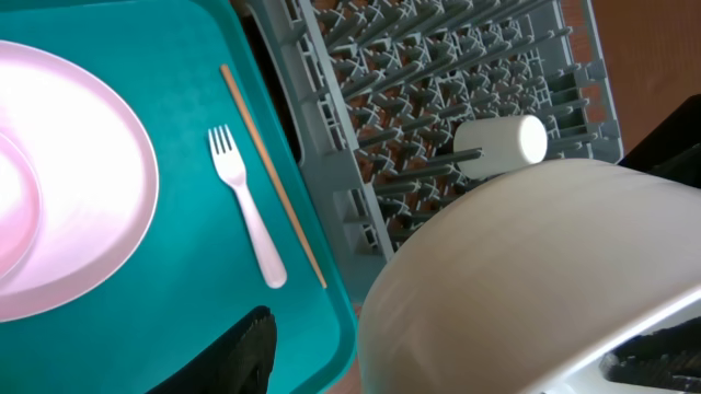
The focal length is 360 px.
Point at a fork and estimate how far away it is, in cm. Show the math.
Location: (227, 159)
Opposite edges: (214, 128), (278, 287)
Span in pixels = √((278 − 214)² + (287 − 128)²) = 171 px
Physical span ≈ 16.0 cm
Depth = focal length × physical span / span in pixels = 360 × 16.0 / 171 = 33.7 cm
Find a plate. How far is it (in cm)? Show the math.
Location: (69, 120)
Opposite edges: (79, 67), (79, 296)
Span in pixels = 296 − 67 = 229 px
Physical span ≈ 16.7 cm
Depth = focal length × physical span / span in pixels = 360 × 16.7 / 229 = 26.3 cm
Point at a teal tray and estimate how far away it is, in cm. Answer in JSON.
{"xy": [105, 345], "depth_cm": 27.4}
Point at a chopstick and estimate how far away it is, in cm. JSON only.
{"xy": [225, 70], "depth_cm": 32.9}
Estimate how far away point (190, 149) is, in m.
0.31
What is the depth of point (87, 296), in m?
0.27
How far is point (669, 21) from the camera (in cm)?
66.0
